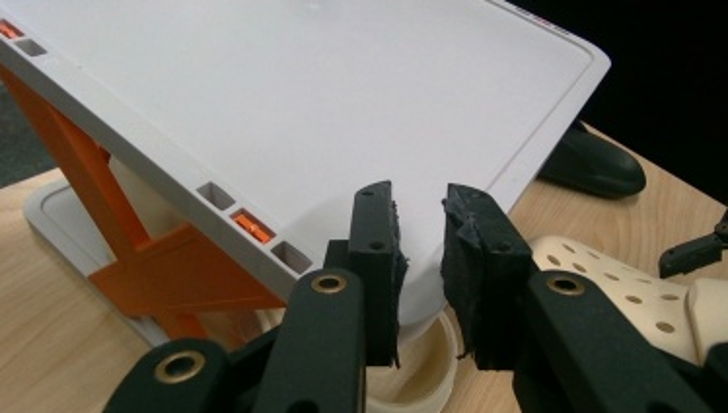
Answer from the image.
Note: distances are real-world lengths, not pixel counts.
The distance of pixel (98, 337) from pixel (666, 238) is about fifty centimetres.
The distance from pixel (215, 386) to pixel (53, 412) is twenty-three centimetres.
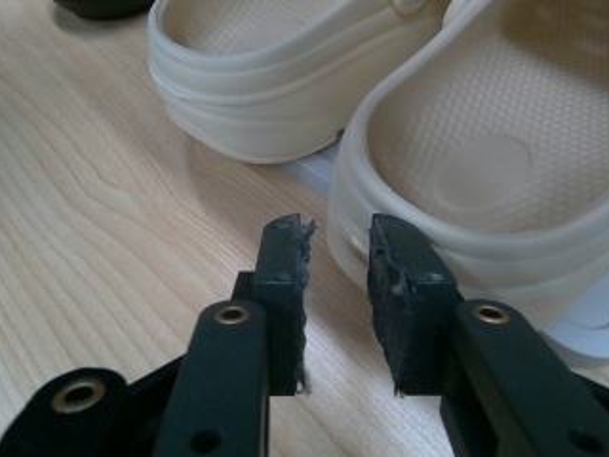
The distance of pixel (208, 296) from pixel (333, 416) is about seven centimetres.
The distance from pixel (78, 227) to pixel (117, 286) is four centimetres.
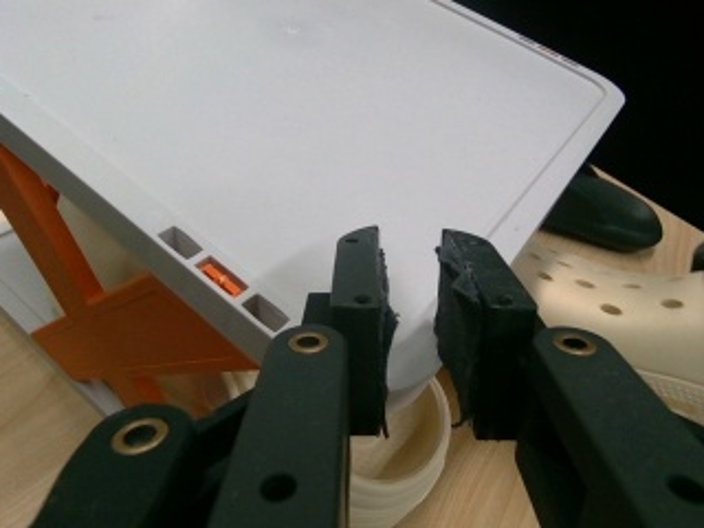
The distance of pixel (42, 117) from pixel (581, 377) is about fourteen centimetres.
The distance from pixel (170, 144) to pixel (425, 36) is sixteen centimetres.
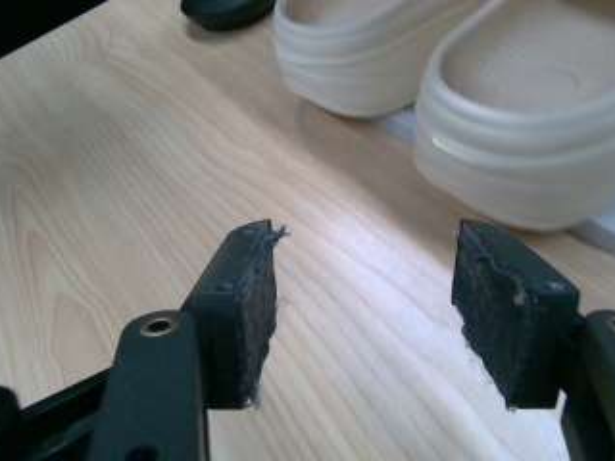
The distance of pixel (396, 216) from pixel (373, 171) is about three centimetres.
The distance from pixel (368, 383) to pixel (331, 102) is fourteen centimetres.
